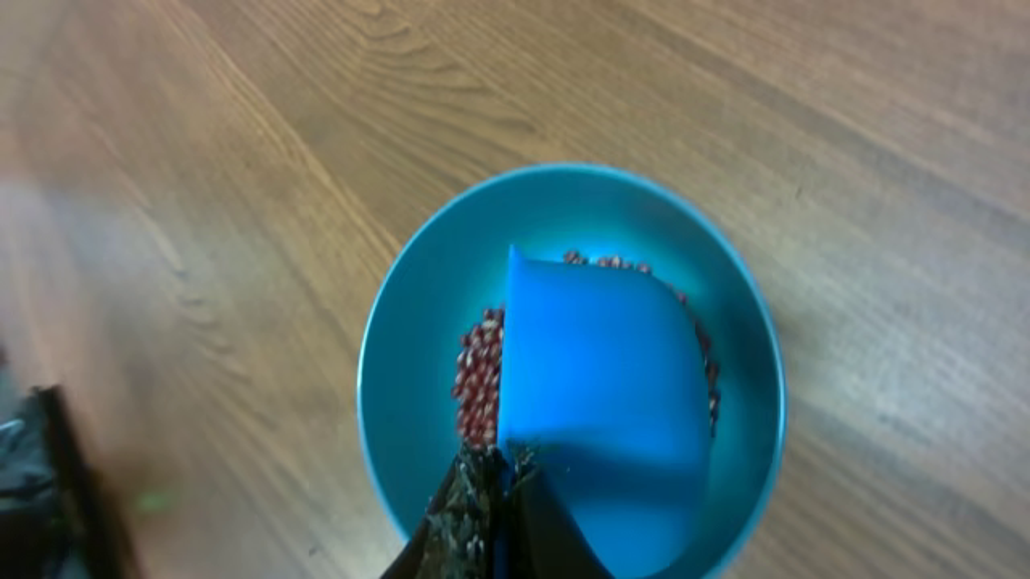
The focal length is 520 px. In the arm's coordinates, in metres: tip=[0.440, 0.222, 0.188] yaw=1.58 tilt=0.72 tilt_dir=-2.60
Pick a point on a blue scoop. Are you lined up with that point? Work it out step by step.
Blue scoop: pixel (602, 372)
Where the gripper would land, going straight down: (666, 416)
Gap right in the picture ≈ 0.012 m, ignoring height (the point only appears left of the landing spot because of the viewpoint)
Gap up in the picture ≈ 0.020 m
Picture right, in the arm's axes = (cos(yaw), sin(yaw)) = (cos(1.58), sin(1.58)) = (-0.009, 1.000)
Picture up, in the arm's axes = (-sin(yaw), cos(yaw)) = (-1.000, -0.009)
Move = gap right · picture right + gap up · picture up = 0.012 · (-0.009, 1.000) + 0.020 · (-1.000, -0.009) = (-0.020, 0.012) m
New position = tip + move = (0.440, 0.222) + (-0.020, 0.012) = (0.420, 0.234) m
Length of the move = √((-0.020)² + 0.012²) = 0.023 m
Lined up (within 0.02 m)? 0.023 ≥ 0.02, so no
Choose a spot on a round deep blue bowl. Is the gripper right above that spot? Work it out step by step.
Round deep blue bowl: pixel (567, 206)
Where the gripper would land, going straight down: (666, 416)
Gap right in the picture ≈ -0.028 m
Gap up in the picture ≈ 0.093 m
Picture right, in the arm's axes = (cos(yaw), sin(yaw)) = (cos(1.58), sin(1.58)) = (-0.009, 1.000)
Picture up, in the arm's axes = (-sin(yaw), cos(yaw)) = (-1.000, -0.009)
Move = gap right · picture right + gap up · picture up = -0.028 · (-0.009, 1.000) + 0.093 · (-1.000, -0.009) = (-0.093, -0.029) m
New position = tip + move = (0.440, 0.222) + (-0.093, -0.029) = (0.347, 0.193) m
Length of the move = √((-0.093)² + (-0.029)²) = 0.097 m
Lined up (within 0.02 m)? 0.097 ≥ 0.02, so no
